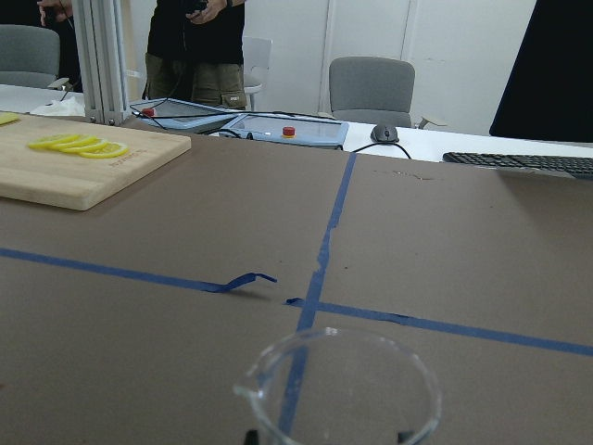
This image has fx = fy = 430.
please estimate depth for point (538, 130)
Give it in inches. 26.5
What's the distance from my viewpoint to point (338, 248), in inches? 15.2
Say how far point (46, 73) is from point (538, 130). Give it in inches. 105.3
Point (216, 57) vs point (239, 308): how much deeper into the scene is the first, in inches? 50.3
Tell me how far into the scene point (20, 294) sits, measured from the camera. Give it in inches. 11.7
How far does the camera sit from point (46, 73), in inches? 97.7
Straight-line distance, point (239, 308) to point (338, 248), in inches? 4.8
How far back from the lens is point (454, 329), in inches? 11.6
